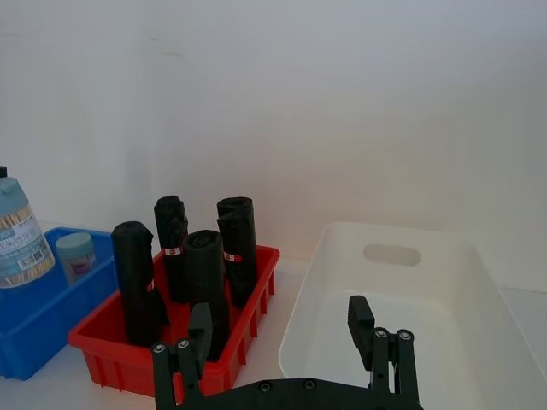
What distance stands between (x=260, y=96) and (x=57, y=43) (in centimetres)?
38.7

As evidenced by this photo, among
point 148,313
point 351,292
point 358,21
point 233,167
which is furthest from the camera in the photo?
point 233,167

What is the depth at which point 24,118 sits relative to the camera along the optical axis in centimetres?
67.6

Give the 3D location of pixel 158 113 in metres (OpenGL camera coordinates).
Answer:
(-0.200, 0.163, -0.592)

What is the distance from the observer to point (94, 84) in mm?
605

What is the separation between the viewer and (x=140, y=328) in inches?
15.73

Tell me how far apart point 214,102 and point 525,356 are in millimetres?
509

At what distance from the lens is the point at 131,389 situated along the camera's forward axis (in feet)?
1.19

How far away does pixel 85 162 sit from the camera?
67.6cm

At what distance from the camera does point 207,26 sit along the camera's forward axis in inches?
20.27

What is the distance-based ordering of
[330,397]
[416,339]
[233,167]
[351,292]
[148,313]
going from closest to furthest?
[330,397] < [148,313] < [416,339] < [351,292] < [233,167]

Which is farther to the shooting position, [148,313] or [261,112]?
[261,112]

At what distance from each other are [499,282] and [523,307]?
5.1 centimetres

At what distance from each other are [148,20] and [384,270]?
538 millimetres

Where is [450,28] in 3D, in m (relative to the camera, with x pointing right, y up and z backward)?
(0.230, 0.228, -0.430)

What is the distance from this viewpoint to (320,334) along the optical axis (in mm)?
435

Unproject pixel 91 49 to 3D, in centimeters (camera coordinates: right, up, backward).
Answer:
(-31.5, 27.2, -58.2)

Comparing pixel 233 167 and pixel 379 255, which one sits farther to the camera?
pixel 233 167

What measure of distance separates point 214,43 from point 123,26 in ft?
0.54

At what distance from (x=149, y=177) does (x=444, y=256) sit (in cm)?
52.3

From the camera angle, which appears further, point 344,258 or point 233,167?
point 233,167

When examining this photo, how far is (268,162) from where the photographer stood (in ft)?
1.87

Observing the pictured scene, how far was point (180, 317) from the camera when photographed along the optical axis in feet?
1.57
